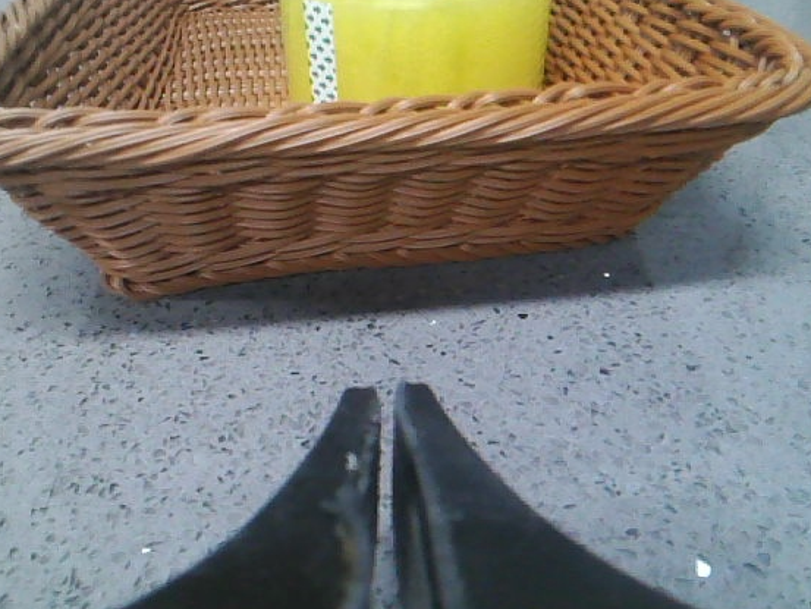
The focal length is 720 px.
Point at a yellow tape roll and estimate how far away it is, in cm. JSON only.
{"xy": [386, 21], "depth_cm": 25.0}
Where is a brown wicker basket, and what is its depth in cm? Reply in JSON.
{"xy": [389, 175], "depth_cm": 18.4}
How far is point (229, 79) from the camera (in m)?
0.342
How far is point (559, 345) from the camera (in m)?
0.201
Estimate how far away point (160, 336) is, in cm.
20.7
